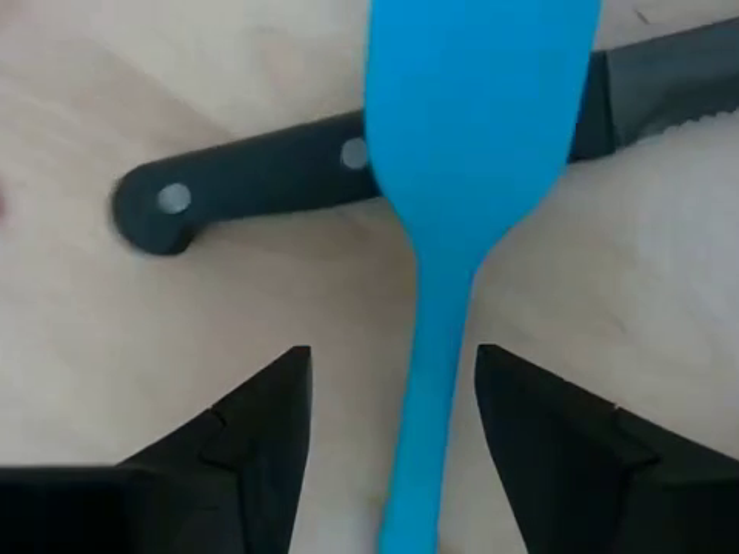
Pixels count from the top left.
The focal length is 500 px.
(1) Are the parallel jaws to the left of the black-handled knife at x=257, y=170?
Solution: no
(2) Can you tell me if the black-handled knife at x=257, y=170 is right or left of the blue spatula at x=441, y=231 in this shot?
Solution: left
